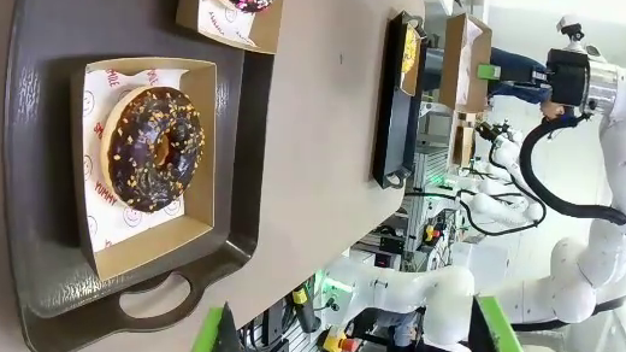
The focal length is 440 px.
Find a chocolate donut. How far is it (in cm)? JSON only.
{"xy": [153, 139], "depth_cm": 27.0}
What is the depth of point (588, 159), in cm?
448.2
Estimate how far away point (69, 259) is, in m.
0.255
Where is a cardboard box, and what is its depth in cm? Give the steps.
Location: (462, 91)
Endpoints: (462, 111), (469, 16)
Size in the image = √((469 - 462)² + (111 - 16)²) = 95 px
Real size ≈ 14.7 cm
Distance from the camera = focal length · real size / size in the image = 440 · 14.7 / 95 = 68.1 cm
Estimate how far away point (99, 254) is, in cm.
26.7
